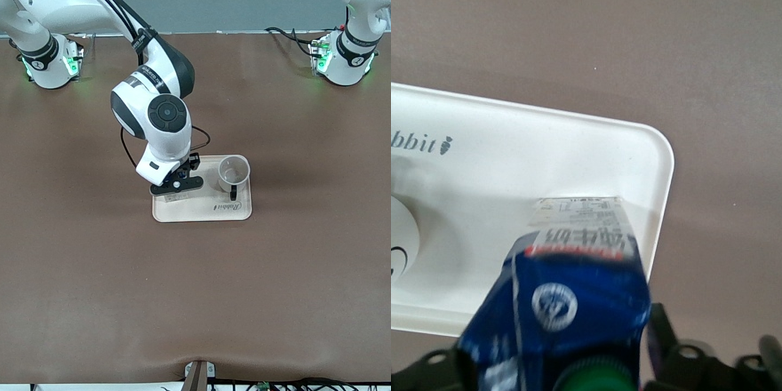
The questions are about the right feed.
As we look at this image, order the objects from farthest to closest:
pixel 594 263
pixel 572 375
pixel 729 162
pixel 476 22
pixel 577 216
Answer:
pixel 729 162 > pixel 476 22 > pixel 577 216 > pixel 594 263 > pixel 572 375

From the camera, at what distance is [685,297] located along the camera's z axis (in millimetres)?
336

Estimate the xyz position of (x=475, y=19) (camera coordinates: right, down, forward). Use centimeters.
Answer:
(-8.9, -14.0, 27.3)

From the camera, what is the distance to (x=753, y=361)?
0.337 feet

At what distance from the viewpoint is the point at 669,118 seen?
0.294m

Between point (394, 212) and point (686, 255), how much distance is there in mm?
257

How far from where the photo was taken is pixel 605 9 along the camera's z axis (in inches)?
10.73

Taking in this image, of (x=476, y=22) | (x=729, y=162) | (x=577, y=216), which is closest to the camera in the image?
(x=577, y=216)

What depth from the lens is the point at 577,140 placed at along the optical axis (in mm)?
293

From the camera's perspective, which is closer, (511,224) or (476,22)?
(476,22)

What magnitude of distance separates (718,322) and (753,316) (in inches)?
1.44

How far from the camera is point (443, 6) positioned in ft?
0.885

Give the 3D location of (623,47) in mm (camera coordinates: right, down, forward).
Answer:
(30, -122, 280)

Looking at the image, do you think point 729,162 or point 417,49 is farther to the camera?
point 729,162

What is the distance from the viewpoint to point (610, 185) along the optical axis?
0.302 meters

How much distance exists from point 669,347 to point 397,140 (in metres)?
0.273

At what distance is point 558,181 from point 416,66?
14.8cm

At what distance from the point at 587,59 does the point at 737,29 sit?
0.128 meters

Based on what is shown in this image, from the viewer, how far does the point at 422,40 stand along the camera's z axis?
10.84 inches

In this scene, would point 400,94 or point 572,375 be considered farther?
point 400,94

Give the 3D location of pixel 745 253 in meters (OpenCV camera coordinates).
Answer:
(0.152, 0.056, 0.326)

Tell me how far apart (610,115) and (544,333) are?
20.9cm

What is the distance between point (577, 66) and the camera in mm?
282
